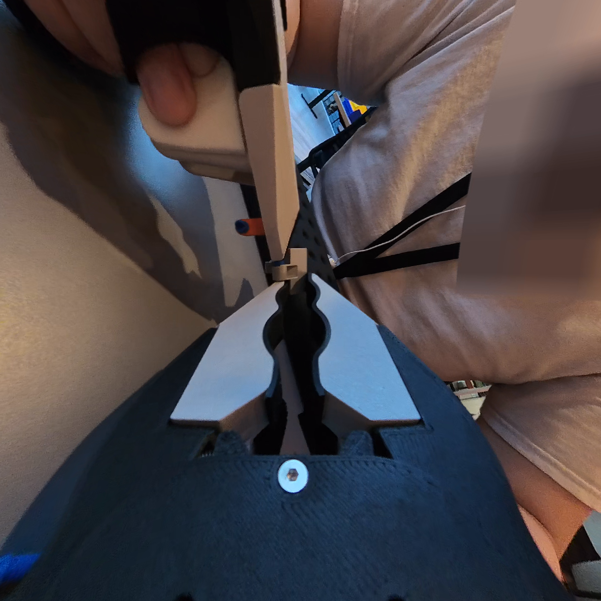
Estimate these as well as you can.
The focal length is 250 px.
additional distance the spot at pixel (158, 298) beyond the spot at pixel (7, 448) (centimeters): 5.1
the spot at pixel (157, 430) z-depth (centimeters): 6.2
Distance (the spot at pixel (157, 430), the spot at pixel (2, 508)) (centimeters): 4.3
distance camera to the spot at pixel (58, 92) (centimeters): 11.2
